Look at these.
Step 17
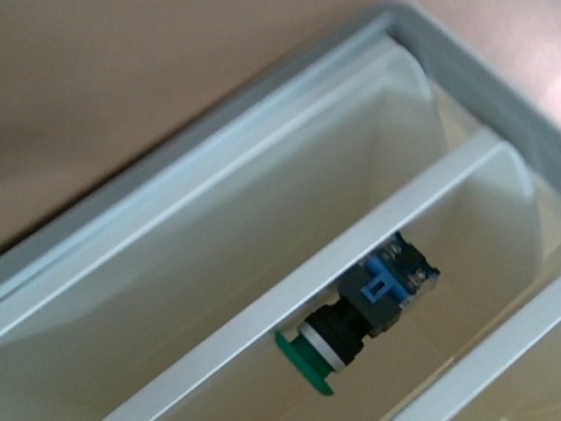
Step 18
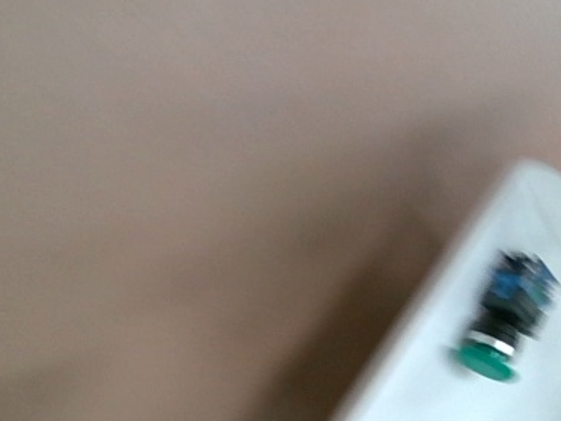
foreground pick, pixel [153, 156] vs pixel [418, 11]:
pixel [153, 156]
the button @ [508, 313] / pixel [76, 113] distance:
11.0 inches
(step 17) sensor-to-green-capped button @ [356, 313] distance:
10.4 inches
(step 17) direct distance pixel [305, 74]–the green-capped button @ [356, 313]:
4.3 inches
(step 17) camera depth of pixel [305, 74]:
10.5 inches
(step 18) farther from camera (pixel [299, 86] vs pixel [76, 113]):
pixel [299, 86]
